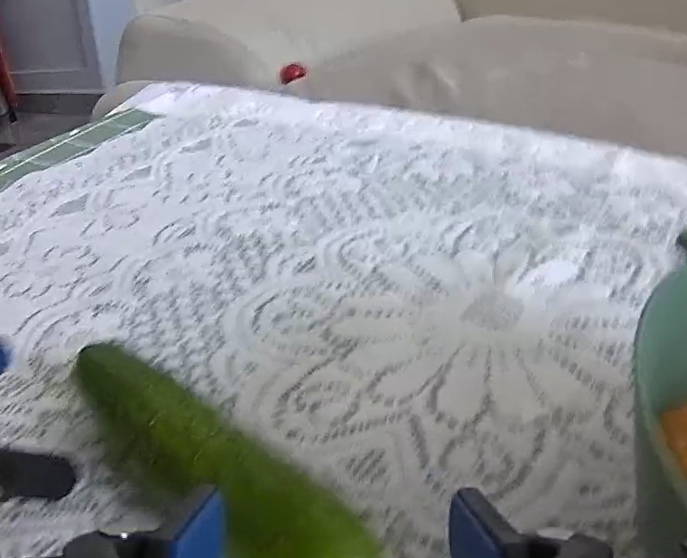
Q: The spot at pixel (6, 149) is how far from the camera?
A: 223.4 cm.
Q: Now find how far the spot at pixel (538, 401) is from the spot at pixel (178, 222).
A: 27.1 cm.
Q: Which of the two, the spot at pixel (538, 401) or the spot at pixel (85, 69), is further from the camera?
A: The spot at pixel (85, 69).
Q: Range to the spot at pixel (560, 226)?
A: 40.0 cm.
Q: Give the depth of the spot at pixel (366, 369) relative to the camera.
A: 29.4 cm.
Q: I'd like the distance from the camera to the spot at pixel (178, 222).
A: 44.0 cm.
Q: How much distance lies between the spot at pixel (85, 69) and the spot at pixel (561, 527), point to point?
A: 252.2 cm.
